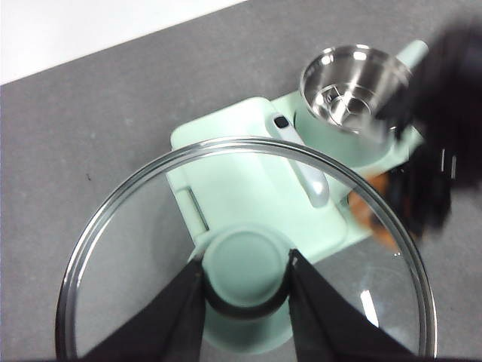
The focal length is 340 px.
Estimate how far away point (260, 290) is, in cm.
10.5
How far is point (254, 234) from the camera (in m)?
0.114
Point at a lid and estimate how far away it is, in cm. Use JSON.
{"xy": [227, 201], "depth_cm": 44.4}
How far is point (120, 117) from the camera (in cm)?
62.2
